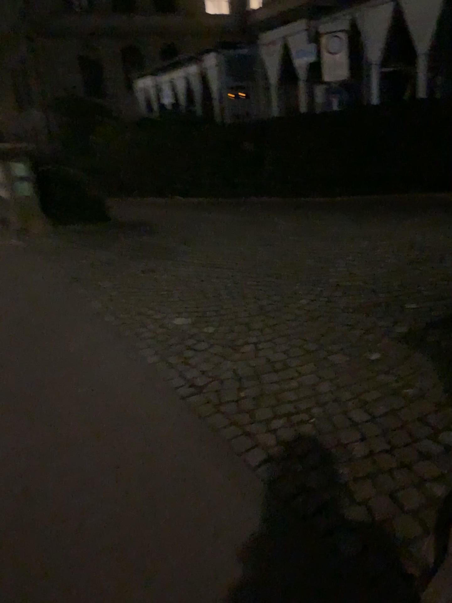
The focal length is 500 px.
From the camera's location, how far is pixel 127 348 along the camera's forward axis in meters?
3.10

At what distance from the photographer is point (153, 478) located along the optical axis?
1.98m

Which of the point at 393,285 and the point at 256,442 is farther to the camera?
the point at 393,285

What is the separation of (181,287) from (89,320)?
0.86m

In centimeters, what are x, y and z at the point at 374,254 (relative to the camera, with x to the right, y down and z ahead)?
(136, -37, 455)

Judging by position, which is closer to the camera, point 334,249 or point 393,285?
point 393,285

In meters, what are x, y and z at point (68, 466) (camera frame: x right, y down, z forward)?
(-0.66, 0.72, 2.10)

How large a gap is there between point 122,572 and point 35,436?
3.14 ft

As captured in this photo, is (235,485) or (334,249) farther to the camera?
(334,249)

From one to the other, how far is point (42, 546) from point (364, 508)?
1.12 metres

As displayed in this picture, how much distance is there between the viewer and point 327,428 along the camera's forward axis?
216 centimetres

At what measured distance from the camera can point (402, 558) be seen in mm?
1519

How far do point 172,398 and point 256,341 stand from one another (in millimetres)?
735

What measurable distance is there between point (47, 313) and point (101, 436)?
1.79 metres

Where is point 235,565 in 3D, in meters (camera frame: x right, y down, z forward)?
(0.03, 0.85, 1.56)

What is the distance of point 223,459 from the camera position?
2.05 m

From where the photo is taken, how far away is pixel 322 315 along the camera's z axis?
332 centimetres

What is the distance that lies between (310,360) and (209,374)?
1.84 ft

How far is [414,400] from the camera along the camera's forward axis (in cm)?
224

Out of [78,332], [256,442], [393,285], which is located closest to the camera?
[256,442]

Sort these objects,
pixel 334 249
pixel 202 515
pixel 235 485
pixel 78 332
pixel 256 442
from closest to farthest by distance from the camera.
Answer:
pixel 202 515 → pixel 235 485 → pixel 256 442 → pixel 78 332 → pixel 334 249

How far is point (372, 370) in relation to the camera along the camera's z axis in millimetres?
2557

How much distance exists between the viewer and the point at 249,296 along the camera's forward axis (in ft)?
12.5
